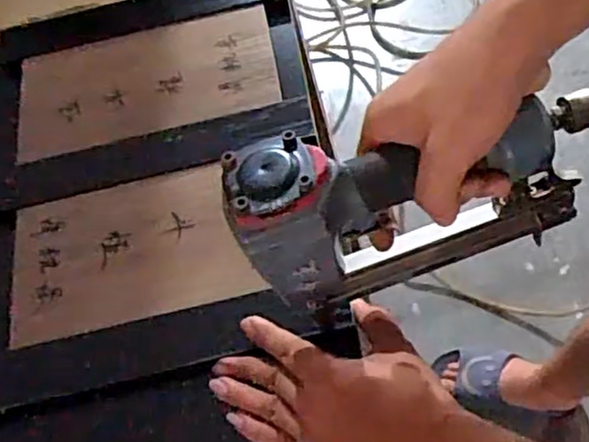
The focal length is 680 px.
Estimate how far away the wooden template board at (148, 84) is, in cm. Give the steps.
Edge pixels: (18, 115), (274, 55)
True size: about 25.3 cm
Apparent size = sqrt((274 - 18)^2 + (115 - 55)^2) = 263 px
Distance = focal length * true size / apparent size = 680 * 25.3 / 263 = 65.4 cm
